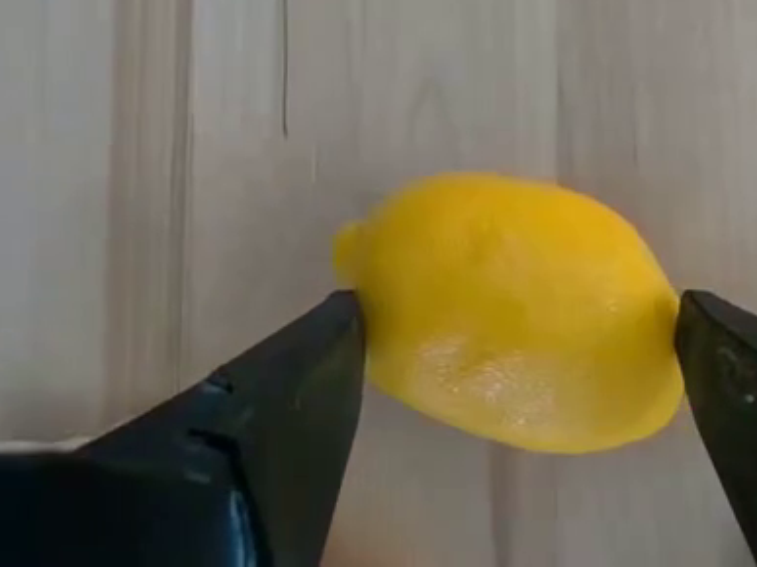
Calculate the gripper-frame translation, excluding approach, that aligns the gripper with the lemon.
=> About 2 mm to the left and 5 mm up.
